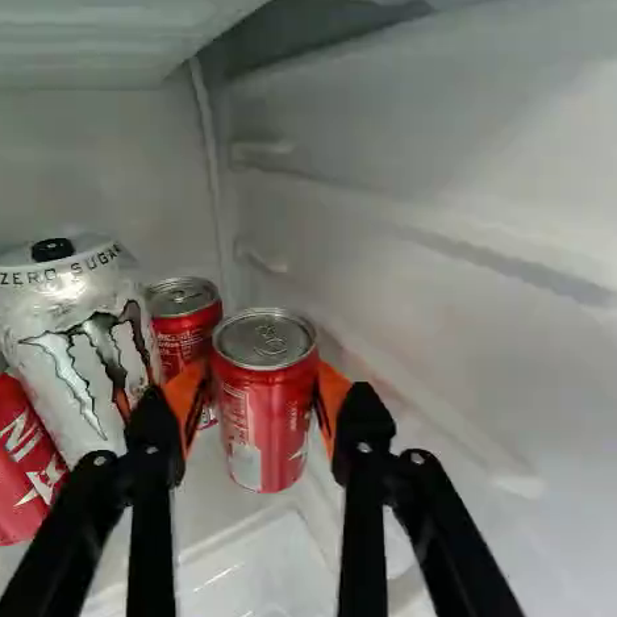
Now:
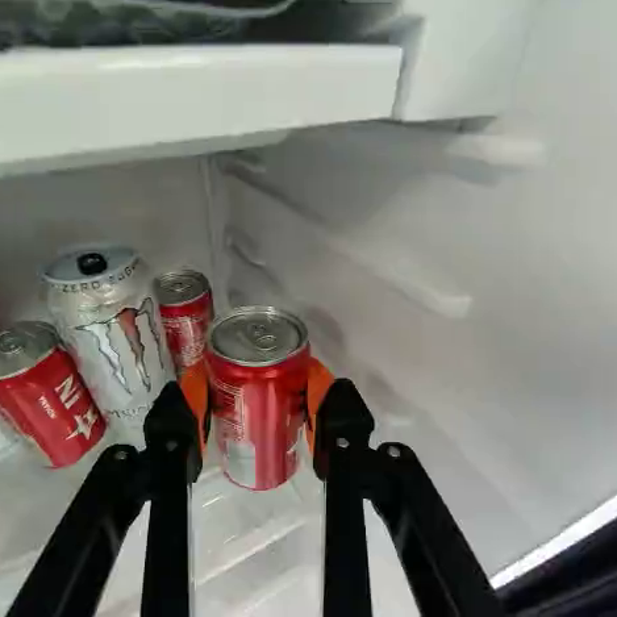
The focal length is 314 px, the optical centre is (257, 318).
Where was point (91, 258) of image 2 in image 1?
[53, 243]
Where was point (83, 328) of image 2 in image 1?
[32, 341]
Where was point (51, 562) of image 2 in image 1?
on the gripper
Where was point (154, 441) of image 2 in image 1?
on the gripper
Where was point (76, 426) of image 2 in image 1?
[31, 487]
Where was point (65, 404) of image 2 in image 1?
[13, 455]
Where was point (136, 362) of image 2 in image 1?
[114, 393]
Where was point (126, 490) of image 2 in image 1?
on the gripper
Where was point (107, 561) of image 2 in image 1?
on the gripper
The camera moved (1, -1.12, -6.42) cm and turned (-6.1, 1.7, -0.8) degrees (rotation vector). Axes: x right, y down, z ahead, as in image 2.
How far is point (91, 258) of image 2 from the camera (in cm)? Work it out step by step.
Match in image 1: (53, 243)
Lens distortion: small
Without the rotation = (53, 243) rotated by (6.1, -1.7, 0.8) degrees = (34, 202)
Parallax in x = 34 − 91 = -57 px
Pixels from centre = 34 − 257 = -223 px
Depth = (focal length × move right − pixels from centre × move ahead) ÷ parallax = (314 × 1 − (-223) × (-6.42)) ÷ (-57) = (314 − 1431.66) ÷ (-57) = -1117.66 ÷ (-57) = 19.6 cm
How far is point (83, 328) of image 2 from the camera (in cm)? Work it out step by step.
Match in image 1: (32, 341)
Lens distortion: small
Without the rotation = (32, 341) rotated by (6.1, -1.7, 0.8) degrees = (18, 304)
Parallax in x = 18 − 83 = -65 px
Pixels from centre = 18 − 257 = -239 px
Depth = (focal length × move right − pixels from centre × move ahead) ÷ parallax = (314 × 1 − (-239) × (-6.42)) ÷ (-65) = (314 − 1534.38) ÷ (-65) = -1220.38 ÷ (-65) = 18.8 cm
